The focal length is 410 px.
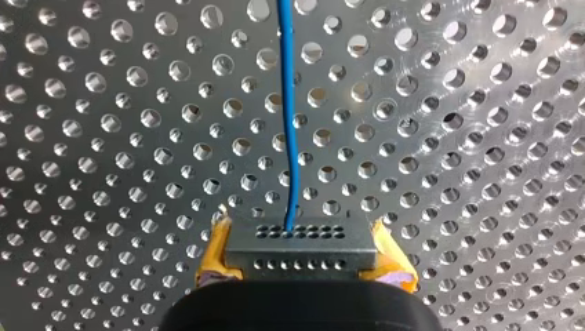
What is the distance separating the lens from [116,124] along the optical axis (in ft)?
0.673

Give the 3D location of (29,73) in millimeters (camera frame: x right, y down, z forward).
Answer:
(-122, -48, 192)

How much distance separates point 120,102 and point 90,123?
0.019m

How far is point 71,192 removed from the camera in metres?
0.220

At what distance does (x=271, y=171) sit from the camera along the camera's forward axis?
0.689ft

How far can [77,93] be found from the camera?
7.65 inches

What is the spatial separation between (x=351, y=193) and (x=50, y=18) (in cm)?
15.9

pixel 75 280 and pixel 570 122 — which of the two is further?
pixel 75 280

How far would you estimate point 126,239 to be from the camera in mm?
234

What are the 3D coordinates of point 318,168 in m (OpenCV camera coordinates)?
(0.012, -0.004, 0.209)

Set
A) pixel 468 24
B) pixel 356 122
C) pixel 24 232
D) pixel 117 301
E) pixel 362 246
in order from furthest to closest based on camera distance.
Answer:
pixel 117 301
pixel 24 232
pixel 356 122
pixel 468 24
pixel 362 246

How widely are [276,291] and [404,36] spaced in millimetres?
138

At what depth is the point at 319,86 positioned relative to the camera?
0.617 ft

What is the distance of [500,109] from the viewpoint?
0.195m

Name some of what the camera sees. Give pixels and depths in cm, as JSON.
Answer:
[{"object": "small grey rectangular connector", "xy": [304, 242], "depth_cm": 11.6}, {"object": "perforated metal table", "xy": [104, 138], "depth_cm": 20.5}]

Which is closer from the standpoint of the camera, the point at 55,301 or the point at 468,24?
the point at 468,24

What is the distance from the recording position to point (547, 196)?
211mm

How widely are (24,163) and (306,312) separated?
19.9 cm
